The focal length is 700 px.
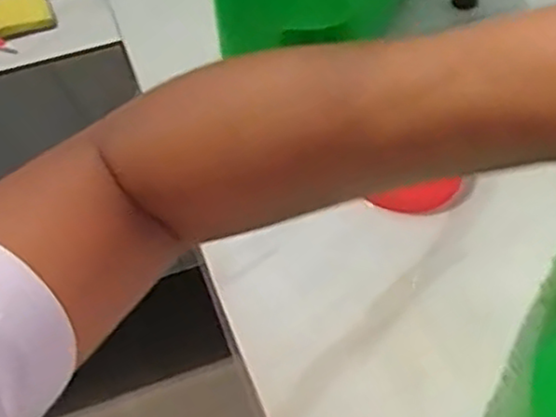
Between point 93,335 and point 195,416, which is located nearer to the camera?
point 93,335

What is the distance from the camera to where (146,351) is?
1380mm

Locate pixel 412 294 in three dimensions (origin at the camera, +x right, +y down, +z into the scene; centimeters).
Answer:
(12.0, 7.6, 62.6)

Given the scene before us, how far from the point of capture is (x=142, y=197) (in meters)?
0.260

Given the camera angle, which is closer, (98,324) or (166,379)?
(98,324)

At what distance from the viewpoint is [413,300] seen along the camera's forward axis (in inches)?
24.49

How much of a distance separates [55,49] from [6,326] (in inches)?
28.24

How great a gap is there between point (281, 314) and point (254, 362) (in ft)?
0.170

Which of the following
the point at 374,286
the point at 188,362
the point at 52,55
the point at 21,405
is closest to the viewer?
the point at 21,405

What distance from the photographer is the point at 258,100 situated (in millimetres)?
222

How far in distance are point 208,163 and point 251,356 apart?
0.402 meters

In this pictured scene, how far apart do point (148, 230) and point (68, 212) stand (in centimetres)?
3.3

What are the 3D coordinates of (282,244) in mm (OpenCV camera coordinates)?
(4, 35, 678)

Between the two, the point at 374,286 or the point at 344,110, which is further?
the point at 374,286

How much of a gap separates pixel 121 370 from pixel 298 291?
86.5cm

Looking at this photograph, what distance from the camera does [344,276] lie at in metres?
0.647

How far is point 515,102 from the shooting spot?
16.3cm

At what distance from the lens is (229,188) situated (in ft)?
0.773

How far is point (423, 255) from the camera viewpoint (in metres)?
0.647

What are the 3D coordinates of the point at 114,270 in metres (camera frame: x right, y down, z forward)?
(-0.060, 0.023, 0.259)

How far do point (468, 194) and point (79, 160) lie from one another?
492mm

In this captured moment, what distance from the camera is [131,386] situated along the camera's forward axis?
148.9 cm

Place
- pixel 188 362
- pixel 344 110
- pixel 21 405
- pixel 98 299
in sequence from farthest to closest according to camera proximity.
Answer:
pixel 188 362 > pixel 98 299 > pixel 21 405 > pixel 344 110
